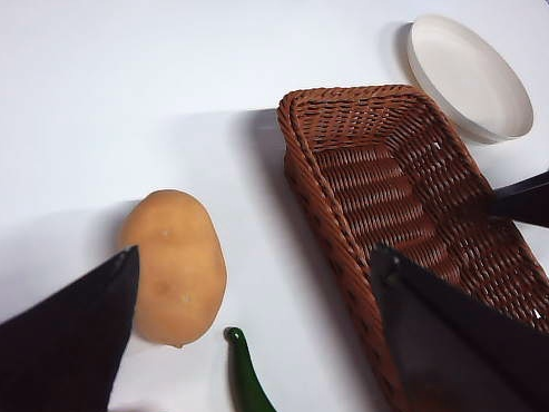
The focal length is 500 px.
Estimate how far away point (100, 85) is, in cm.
40.4
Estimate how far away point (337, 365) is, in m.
0.367
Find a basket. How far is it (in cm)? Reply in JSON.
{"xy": [379, 167], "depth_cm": 48.0}
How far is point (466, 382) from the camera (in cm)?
8.6
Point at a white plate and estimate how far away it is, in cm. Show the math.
Pixel: (459, 69)
Edge pixels: (412, 24), (523, 135)
Size in pixels = √((523 − 412)² + (135 − 24)²) = 157 px
Actual size ≈ 19.4 cm
Distance = focal length × actual size / size in pixels = 500 × 19.4 / 157 = 61.8 cm
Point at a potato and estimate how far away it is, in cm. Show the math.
Pixel: (184, 273)
Edge pixels: (160, 190), (188, 342)
Size in pixels = √((188 − 160)² + (342 − 190)²) = 155 px
Actual size ≈ 8.8 cm
Distance = focal length × actual size / size in pixels = 500 × 8.8 / 155 = 28.4 cm
